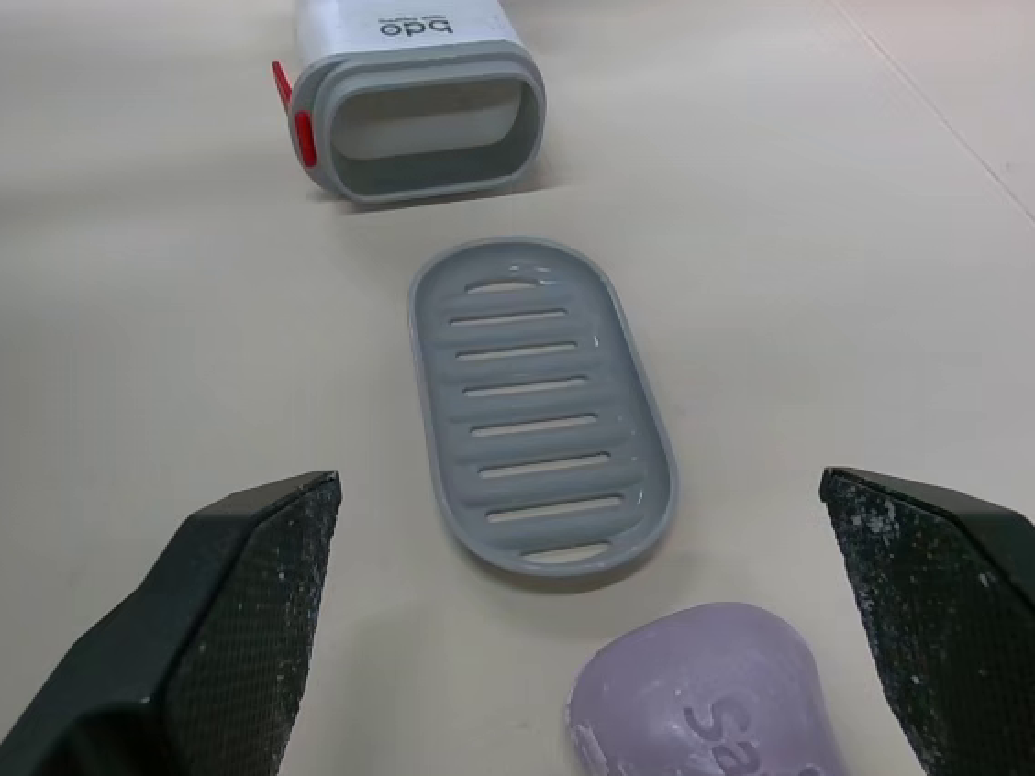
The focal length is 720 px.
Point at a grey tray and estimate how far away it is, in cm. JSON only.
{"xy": [545, 439], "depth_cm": 15.6}
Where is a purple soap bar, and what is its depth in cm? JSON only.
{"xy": [698, 714], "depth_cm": 10.8}
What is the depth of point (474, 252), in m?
0.185
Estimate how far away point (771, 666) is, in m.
0.114
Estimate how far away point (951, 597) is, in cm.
7.4
